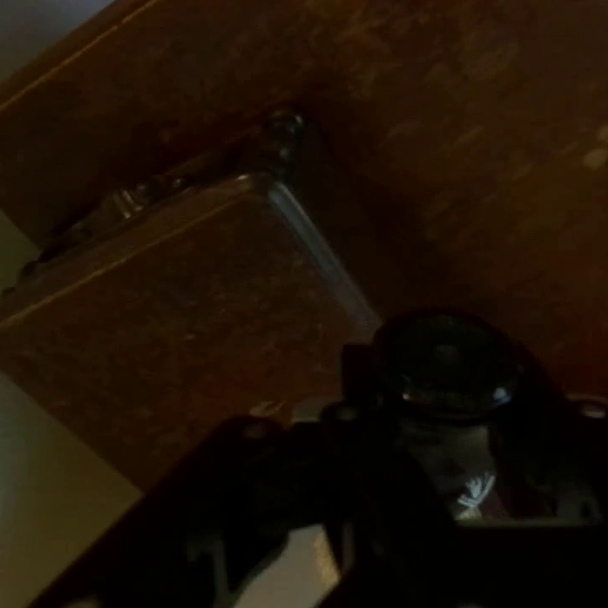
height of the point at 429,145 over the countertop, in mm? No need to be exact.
Its height is 0 millimetres.
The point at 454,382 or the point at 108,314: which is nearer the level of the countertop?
The point at 108,314 is lower.
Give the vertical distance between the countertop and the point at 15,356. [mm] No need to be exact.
It's 128 millimetres up.
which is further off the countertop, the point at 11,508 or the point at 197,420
It's the point at 197,420.
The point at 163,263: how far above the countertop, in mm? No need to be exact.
It's 124 millimetres up.
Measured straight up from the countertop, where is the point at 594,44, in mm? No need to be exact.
It's 0 millimetres up.
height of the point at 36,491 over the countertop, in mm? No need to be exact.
Its height is 83 millimetres.
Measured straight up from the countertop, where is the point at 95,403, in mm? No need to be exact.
Its height is 128 millimetres.
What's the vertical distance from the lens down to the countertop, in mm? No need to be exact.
It's 382 millimetres up.
